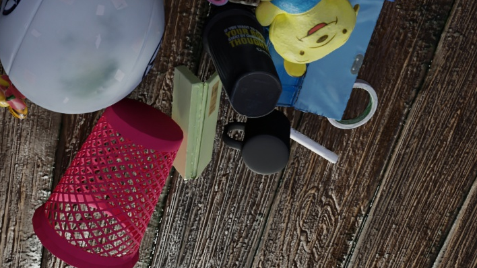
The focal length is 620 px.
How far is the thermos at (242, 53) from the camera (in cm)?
88.8
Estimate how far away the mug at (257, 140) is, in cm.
103.2
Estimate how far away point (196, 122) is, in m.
0.974
